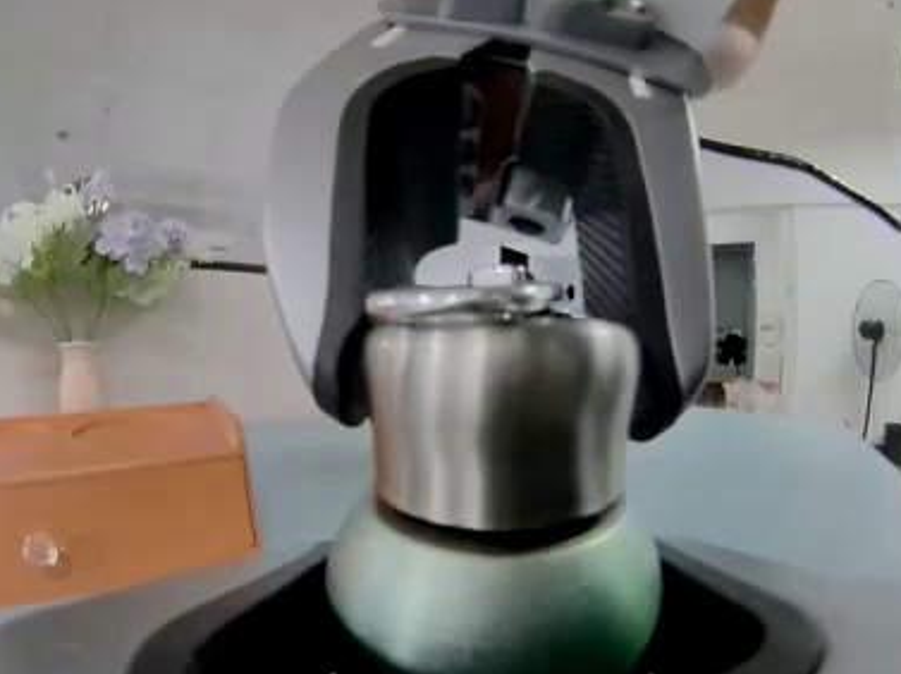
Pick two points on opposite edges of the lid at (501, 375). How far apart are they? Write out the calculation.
True size ≈ 4.5 cm
Edge pixels: (496, 285), (512, 530)
Size in the image = √((512 − 496)² + (530 − 285)²) = 246 px
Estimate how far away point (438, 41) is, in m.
0.080
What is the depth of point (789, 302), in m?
2.399
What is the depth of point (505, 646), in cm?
5.7
